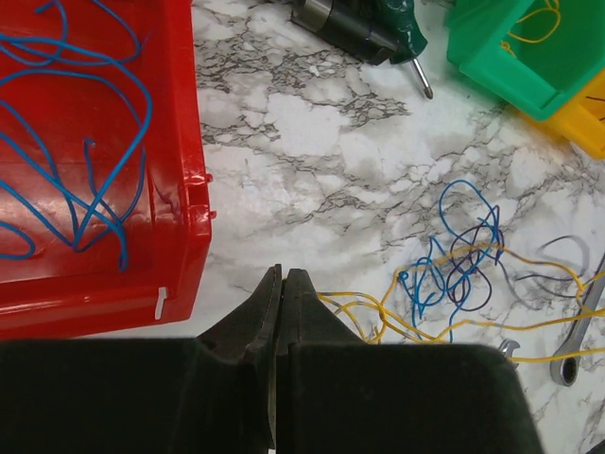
more distant: the spot at pixel x=385, y=275 or the spot at pixel x=47, y=30 = spot at pixel x=385, y=275
camera depth of the spot at pixel x=319, y=69 (centimeters) = 25.9
sensor-to-spot at pixel x=501, y=208 distance (centimeters) = 35.9
the spot at pixel x=238, y=123 distance from lens (centimeters) = 22.9
the spot at pixel x=276, y=157 observed depth (centimeters) = 24.1
